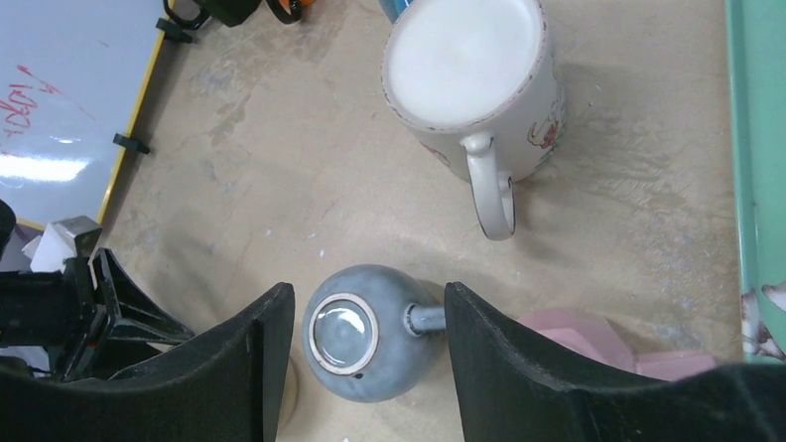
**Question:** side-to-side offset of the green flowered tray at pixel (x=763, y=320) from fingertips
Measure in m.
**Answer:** Right: 0.226 m

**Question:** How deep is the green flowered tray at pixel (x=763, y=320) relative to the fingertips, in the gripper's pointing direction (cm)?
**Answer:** Approximately 3.7 cm

